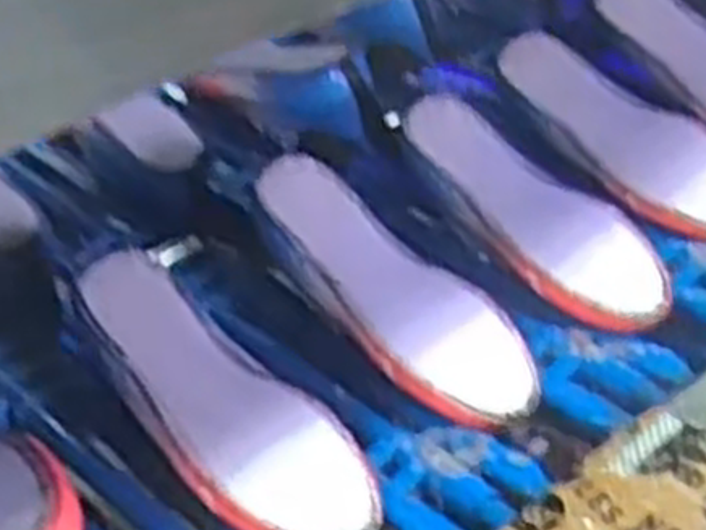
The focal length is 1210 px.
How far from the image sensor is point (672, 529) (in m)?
0.641

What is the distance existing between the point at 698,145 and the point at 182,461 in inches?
18.14

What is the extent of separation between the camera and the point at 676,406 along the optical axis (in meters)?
0.715

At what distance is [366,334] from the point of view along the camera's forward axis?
0.787m

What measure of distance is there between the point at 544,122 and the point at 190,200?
28.6 cm

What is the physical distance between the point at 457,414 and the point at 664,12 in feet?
1.461

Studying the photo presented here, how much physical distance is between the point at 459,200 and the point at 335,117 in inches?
6.96

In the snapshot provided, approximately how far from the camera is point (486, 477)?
73.8 cm

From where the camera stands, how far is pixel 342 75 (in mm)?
1000

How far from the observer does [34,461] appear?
647 millimetres

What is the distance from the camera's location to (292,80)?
1035mm

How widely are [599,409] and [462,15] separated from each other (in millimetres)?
592

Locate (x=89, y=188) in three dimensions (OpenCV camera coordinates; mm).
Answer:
(-197, -57, 1000)

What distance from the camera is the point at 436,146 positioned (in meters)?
0.910

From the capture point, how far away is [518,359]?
78.2 cm

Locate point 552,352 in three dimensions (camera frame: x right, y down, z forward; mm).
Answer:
(140, 61, 827)

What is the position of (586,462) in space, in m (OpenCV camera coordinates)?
(0.137, 0.115, 0.690)
